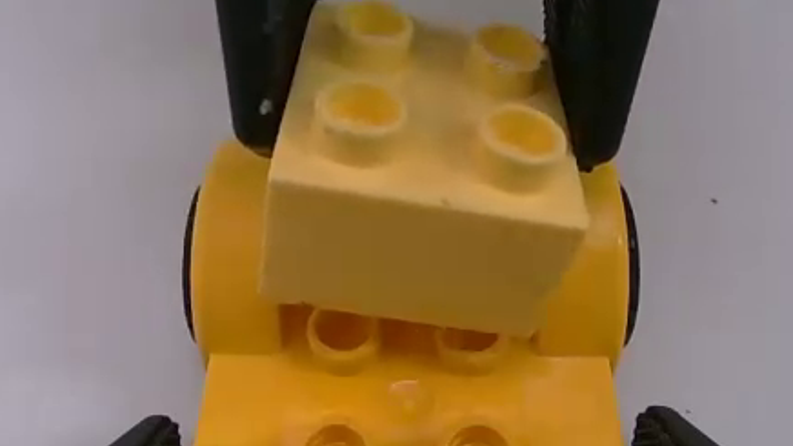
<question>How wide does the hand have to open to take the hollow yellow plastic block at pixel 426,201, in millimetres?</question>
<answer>32 mm</answer>
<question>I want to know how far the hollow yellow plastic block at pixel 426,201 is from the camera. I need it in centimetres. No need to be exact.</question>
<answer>7 cm</answer>
